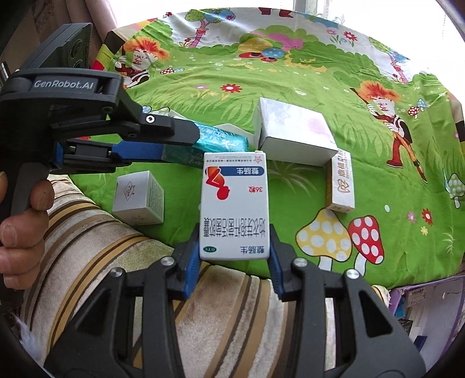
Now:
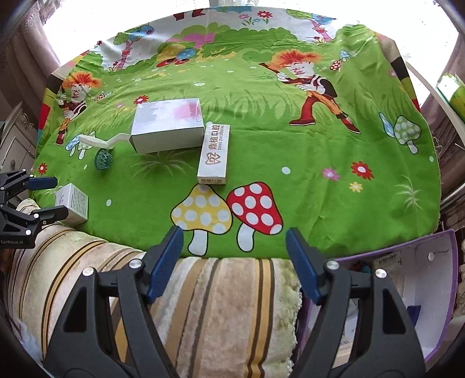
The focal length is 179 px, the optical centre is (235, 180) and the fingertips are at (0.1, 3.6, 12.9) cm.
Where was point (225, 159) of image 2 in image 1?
[352, 189]
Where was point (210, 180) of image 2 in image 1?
[340, 208]
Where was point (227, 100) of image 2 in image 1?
[335, 121]
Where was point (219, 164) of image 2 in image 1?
[349, 194]
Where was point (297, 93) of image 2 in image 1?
[386, 132]
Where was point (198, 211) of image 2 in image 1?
[324, 237]
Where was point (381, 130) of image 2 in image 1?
[442, 185]
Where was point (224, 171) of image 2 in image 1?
[353, 202]
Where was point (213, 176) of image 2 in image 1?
[345, 205]
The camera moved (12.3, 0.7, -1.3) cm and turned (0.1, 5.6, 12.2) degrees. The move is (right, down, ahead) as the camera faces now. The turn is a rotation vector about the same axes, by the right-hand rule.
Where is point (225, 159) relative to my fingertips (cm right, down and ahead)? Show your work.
Match in image 1: (352, 189)
Lens distortion: too large to triangulate
Estimated depth: about 19.2 cm
Right of the camera = (x - centre x) * depth / focal length = (225 - 235) * 19.2 / 179 = -1.1 cm
Down from the camera = (y - centre y) * depth / focal length = (159 - 180) * 19.2 / 179 = -2.3 cm
From the fingertips = (right, down, depth) - fingertips = (-1.1, -2.3, 19.2) - (0.1, 3.6, 12.9) = (-1.2, -5.9, 6.3) cm
Would the fingertips close on that exact spot? no
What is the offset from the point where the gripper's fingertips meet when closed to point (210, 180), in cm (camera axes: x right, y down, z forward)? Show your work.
Match in image 1: (340, 208)
Lens distortion: too large to triangulate
Estimated depth: about 18.5 cm
Right of the camera = (x - centre x) * depth / focal length = (210 - 235) * 18.5 / 179 = -2.6 cm
Down from the camera = (y - centre y) * depth / focal length = (180 - 180) * 18.5 / 179 = 0.0 cm
From the fingertips = (right, down, depth) - fingertips = (-2.6, 0.0, 18.5) - (0.1, 3.6, 12.9) = (-2.7, -3.6, 5.6) cm
Would the fingertips close on that exact spot? no
